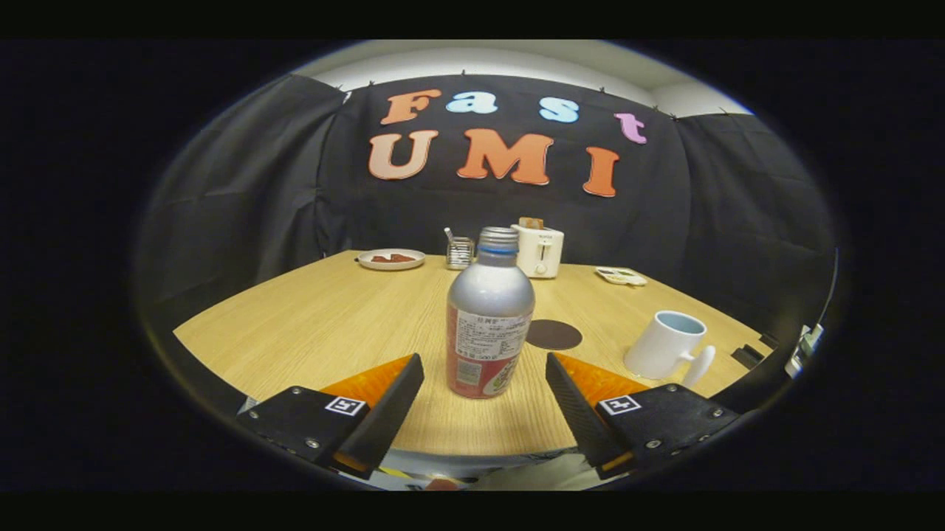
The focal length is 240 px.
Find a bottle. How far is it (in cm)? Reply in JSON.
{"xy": [489, 317], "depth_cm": 15.0}
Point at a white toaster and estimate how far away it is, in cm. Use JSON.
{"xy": [537, 250], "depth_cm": 57.0}
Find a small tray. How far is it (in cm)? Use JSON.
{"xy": [621, 275], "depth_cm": 64.8}
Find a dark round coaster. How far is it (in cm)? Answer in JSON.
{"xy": [553, 333], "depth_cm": 31.9}
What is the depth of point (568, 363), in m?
0.124
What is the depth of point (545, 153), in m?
0.695
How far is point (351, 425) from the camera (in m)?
0.060
